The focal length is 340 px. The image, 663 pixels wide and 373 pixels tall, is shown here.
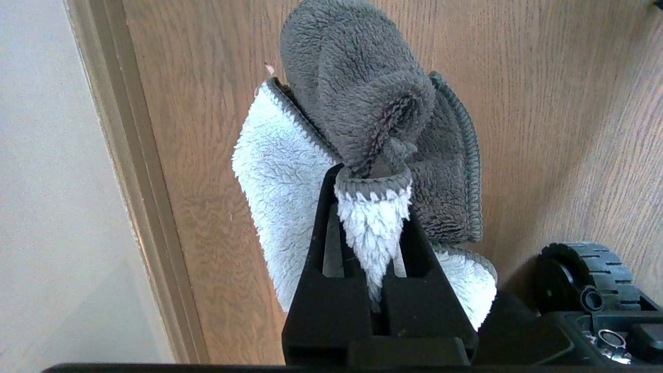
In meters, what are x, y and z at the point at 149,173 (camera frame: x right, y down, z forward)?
(-0.240, -0.027, 0.446)

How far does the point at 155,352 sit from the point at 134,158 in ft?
0.951

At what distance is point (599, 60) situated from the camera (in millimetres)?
415

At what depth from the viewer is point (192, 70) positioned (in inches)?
16.66

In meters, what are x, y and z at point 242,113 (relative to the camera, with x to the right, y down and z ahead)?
(-0.118, -0.106, 0.447)

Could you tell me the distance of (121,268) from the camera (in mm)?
421

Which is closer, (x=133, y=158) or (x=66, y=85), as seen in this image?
(x=66, y=85)

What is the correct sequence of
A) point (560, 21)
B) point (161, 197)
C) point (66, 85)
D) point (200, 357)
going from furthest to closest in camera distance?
point (200, 357), point (161, 197), point (560, 21), point (66, 85)

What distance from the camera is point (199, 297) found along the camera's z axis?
0.580m

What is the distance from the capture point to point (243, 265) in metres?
0.552

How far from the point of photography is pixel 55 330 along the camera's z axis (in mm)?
328

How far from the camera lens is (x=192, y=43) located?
0.409 m

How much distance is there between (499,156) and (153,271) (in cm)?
51.0

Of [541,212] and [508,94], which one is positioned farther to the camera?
[541,212]

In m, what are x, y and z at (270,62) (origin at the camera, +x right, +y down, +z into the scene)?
(-0.075, -0.164, 0.420)

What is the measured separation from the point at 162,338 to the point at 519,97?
0.614m

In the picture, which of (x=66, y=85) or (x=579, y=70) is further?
(x=579, y=70)

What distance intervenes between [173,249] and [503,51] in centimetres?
53.2

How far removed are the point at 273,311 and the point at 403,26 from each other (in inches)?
19.16

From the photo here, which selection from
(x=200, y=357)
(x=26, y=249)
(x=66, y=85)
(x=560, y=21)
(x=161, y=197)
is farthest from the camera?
(x=200, y=357)

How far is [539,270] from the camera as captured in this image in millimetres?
508

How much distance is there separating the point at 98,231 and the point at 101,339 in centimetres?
12.8

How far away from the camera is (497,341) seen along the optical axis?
383 mm
